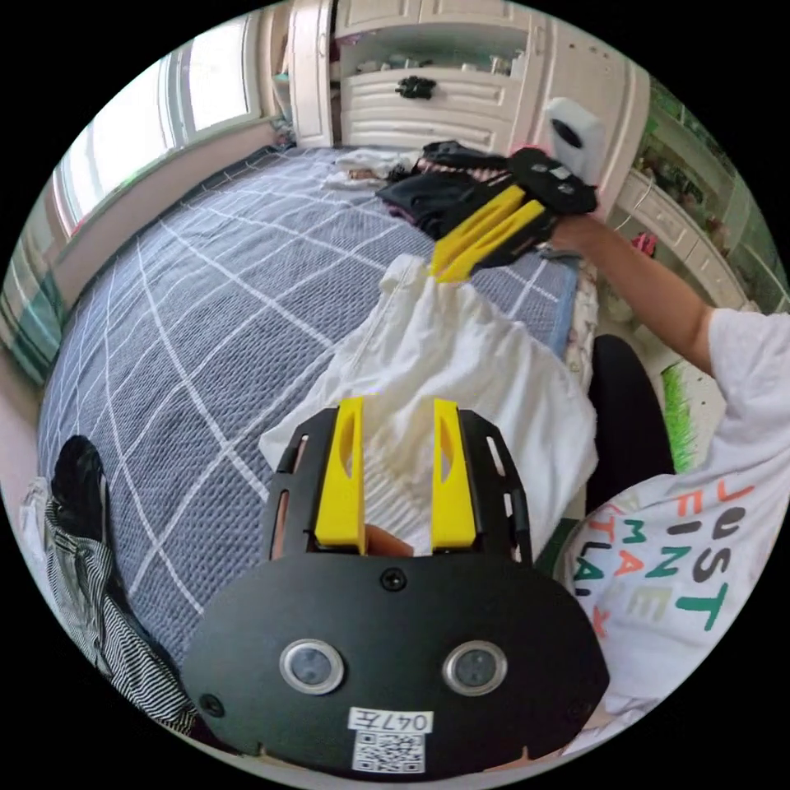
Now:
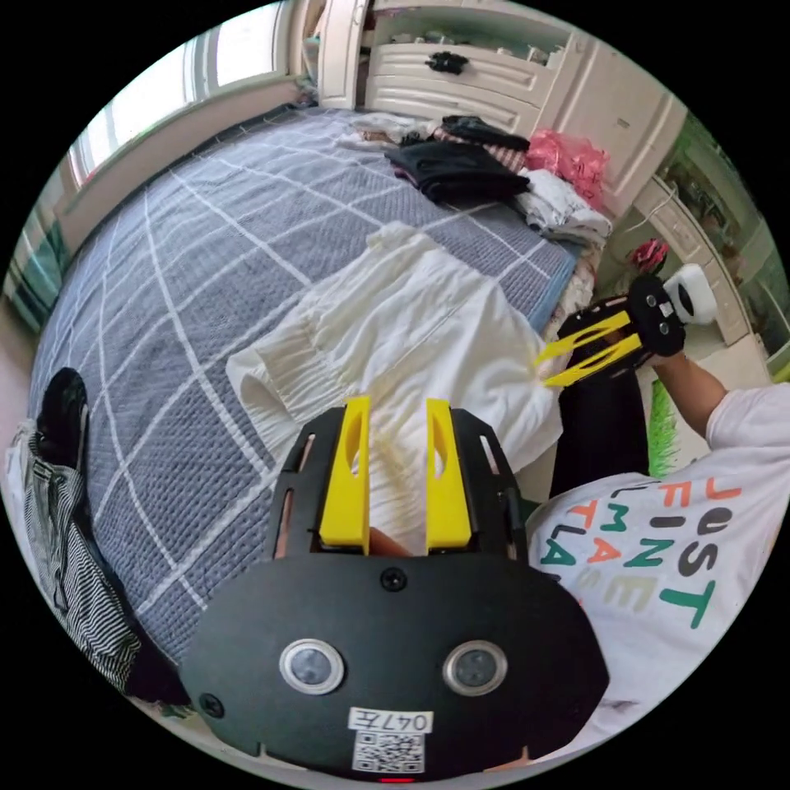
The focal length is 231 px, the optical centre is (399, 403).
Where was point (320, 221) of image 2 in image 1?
[326, 272]
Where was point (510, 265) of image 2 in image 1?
[520, 296]
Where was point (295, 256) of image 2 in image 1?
[309, 313]
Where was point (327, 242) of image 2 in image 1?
[338, 295]
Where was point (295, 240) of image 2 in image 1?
[305, 295]
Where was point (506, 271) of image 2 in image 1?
[518, 304]
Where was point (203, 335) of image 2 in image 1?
[225, 406]
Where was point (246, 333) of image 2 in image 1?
[273, 404]
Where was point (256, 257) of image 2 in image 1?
[267, 317]
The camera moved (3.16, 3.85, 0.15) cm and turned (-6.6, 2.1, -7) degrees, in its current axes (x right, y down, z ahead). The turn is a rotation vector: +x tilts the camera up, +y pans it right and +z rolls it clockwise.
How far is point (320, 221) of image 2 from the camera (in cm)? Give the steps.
Match in image 1: (326, 272)
Lens distortion: too large to triangulate
Estimated depth ≈ 31.5 cm
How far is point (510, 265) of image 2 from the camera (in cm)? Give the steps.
Match in image 1: (520, 296)
Lens distortion: too large to triangulate
Estimated depth ≈ 34.1 cm
